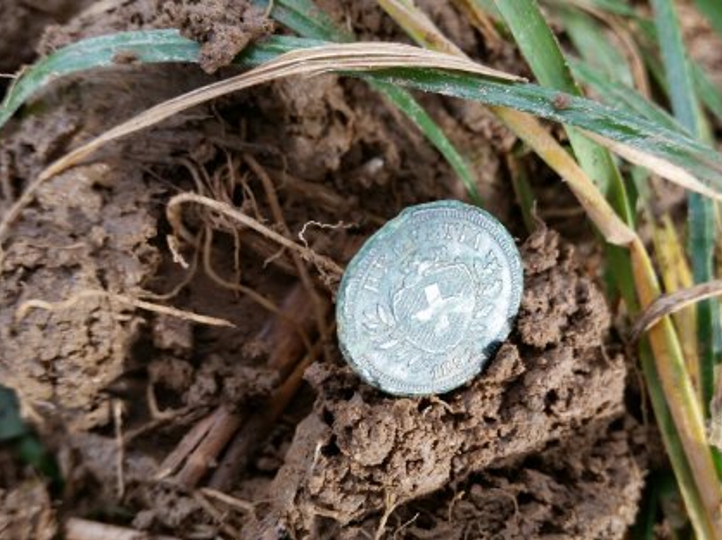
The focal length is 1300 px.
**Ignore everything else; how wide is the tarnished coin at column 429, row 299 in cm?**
1.6

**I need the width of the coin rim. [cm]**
1.6

